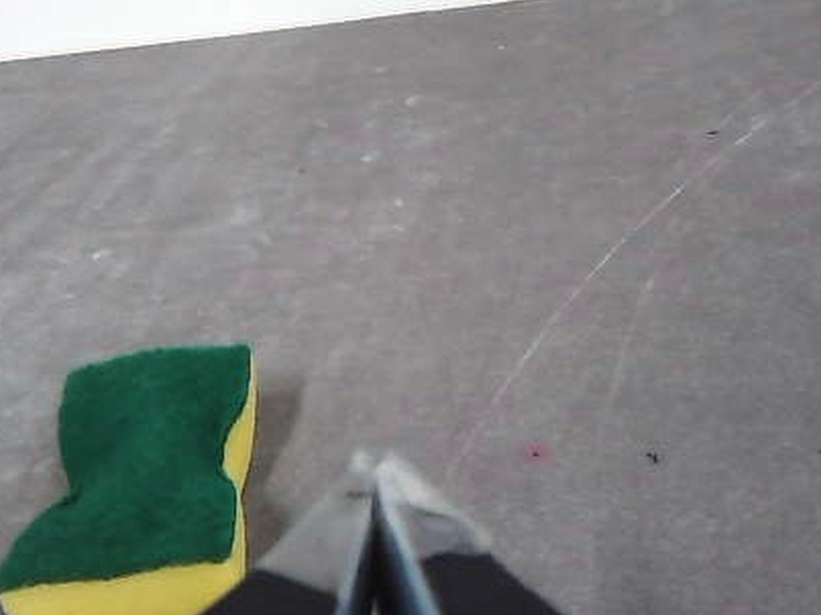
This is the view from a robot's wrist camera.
Q1. Which side of the image centre has room free of the faint curved scratch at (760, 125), left or right?
A1. Left

Q2. Which way do you tap the sponge, right or left in this view, to close the gap between it and the faint curved scratch?
A2. Right

Q3. Is the sign of range_to(the sponge) minus range_to(the faint curved scratch) negative or positive?
A3. Negative

Q4. Pulled directly away from the camera, would the faint curved scratch lead the way ahead of the sponge?
A4. Yes

Q5. Is the left half of the image free of the sponge?
A5. No

